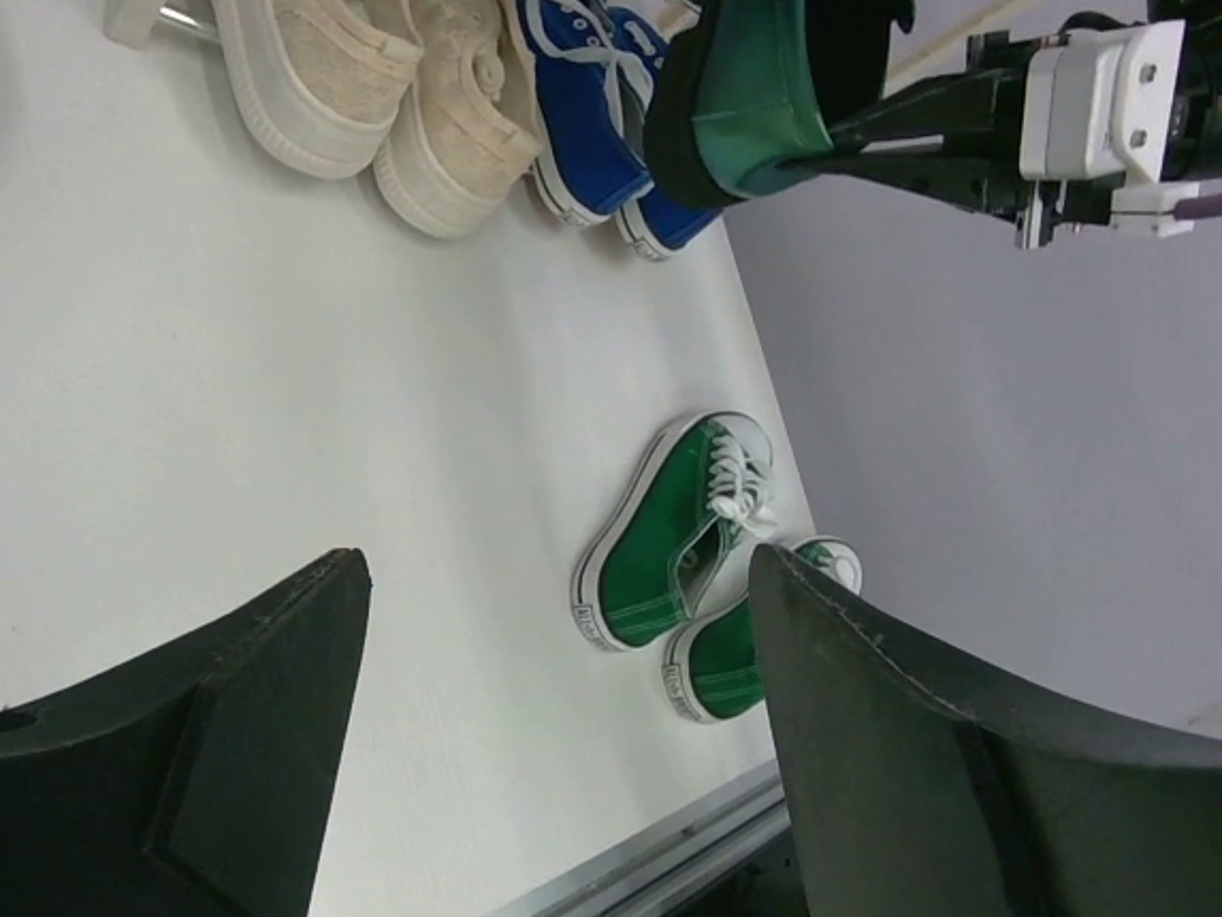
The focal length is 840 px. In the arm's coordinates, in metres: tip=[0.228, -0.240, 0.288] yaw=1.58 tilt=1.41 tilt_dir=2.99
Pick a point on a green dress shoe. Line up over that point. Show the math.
Green dress shoe: at (783, 56)
Where the gripper would land: (92, 737)
Gap right in the image ≈ 0.165 m
Gap up in the image ≈ 0.303 m
Image right, in the arm's axes = (cos(yaw), sin(yaw)) = (cos(1.58), sin(1.58)) = (-0.009, 1.000)
Image up, in the arm's axes = (-sin(yaw), cos(yaw)) = (-1.000, -0.009)
Move = gap right × image right + gap up × image up = 0.165 × (-0.009, 1.000) + 0.303 × (-1.000, -0.009) = (-0.304, 0.162) m
Goal = tip + move = (0.228, -0.240) + (-0.304, 0.162) = (-0.076, -0.078) m
Length of the move = √((-0.304)² + 0.162²) = 0.344 m
Lined up before moving (within 0.02 m)? 0.344 ≥ 0.02, so no
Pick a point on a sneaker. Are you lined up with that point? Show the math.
Sneaker: at (698, 497)
Where the gripper would land: (92, 737)
Gap right in the image ≈ 0.329 m
Gap up in the image ≈ 0.187 m
Image right, in the arm's axes = (cos(yaw), sin(yaw)) = (cos(1.58), sin(1.58)) = (-0.009, 1.000)
Image up, in the arm's axes = (-sin(yaw), cos(yaw)) = (-1.000, -0.009)
Move = gap right × image right + gap up × image up = 0.329 × (-0.009, 1.000) + 0.187 × (-1.000, -0.009) = (-0.190, 0.327) m
Goal = tip + move = (0.228, -0.240) + (-0.190, 0.327) = (0.038, 0.087) m
Length of the move = √((-0.190)² + 0.327²) = 0.378 m
Lined up (within 0.02 m)? 0.378 ≥ 0.02, so no
